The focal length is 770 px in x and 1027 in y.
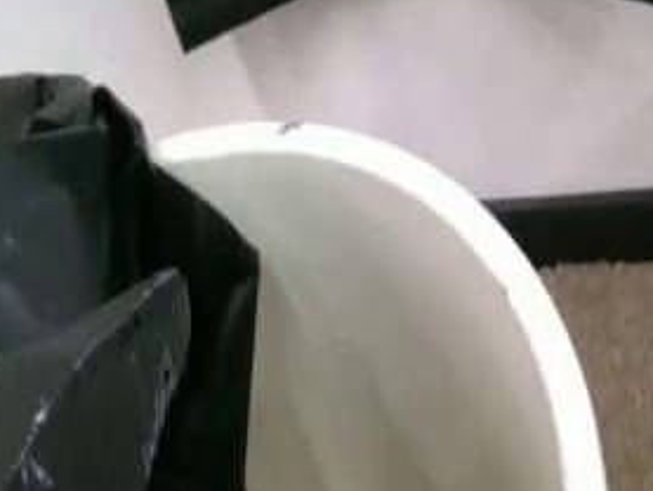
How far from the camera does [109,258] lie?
214 mm

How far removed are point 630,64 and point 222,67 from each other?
27.0 centimetres

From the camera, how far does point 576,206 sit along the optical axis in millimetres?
546

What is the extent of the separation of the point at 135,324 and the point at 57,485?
0.079ft

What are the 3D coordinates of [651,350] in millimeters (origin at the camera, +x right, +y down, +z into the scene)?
(231, 56, 518)

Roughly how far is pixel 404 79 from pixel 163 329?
41.3 centimetres

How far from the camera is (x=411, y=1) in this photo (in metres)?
0.478

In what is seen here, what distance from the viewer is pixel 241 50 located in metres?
0.520

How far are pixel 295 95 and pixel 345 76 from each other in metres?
0.037

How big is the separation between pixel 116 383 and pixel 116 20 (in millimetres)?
449

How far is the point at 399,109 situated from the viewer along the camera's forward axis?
0.525 metres

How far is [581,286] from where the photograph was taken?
22.05 inches

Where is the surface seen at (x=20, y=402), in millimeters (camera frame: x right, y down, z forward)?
(-34, 13, 89)

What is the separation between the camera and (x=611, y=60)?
1.571 feet

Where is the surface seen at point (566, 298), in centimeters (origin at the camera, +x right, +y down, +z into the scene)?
(18.0, 3.0, 55.5)

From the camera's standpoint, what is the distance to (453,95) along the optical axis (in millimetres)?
512

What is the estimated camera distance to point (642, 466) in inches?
18.74
